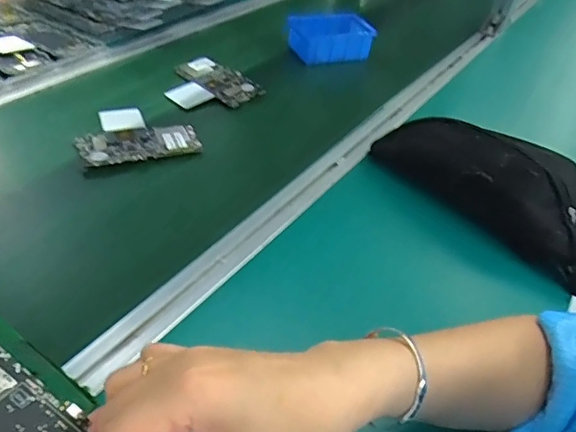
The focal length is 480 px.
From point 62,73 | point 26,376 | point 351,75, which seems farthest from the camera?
point 351,75

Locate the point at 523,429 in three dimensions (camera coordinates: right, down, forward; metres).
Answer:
(0.158, 0.143, 0.320)

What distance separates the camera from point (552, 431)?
0.991 feet

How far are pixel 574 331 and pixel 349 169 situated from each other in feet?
1.221

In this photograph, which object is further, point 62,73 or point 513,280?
point 62,73

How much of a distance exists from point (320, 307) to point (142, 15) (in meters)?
0.593

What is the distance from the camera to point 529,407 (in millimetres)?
324

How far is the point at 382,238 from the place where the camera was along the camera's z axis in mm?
618

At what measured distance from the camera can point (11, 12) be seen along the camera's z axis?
87.0cm

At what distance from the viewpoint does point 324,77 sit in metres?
0.908

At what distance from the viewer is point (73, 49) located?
0.788 metres

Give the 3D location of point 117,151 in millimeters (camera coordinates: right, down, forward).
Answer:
(-222, -83, 622)

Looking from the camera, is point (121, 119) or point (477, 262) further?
point (121, 119)

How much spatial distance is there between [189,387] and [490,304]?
48.8 centimetres

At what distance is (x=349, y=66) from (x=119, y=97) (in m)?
0.431

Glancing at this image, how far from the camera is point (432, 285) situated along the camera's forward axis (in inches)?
24.61

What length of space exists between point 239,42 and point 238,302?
22.57 inches

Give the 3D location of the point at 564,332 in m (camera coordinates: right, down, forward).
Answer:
(0.189, 0.079, 0.325)

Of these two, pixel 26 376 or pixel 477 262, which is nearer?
pixel 26 376

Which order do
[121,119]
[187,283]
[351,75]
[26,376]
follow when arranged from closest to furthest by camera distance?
[26,376]
[187,283]
[121,119]
[351,75]

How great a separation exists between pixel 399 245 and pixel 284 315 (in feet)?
0.708

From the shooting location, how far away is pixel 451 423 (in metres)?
0.326

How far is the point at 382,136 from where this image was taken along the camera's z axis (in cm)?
66.0
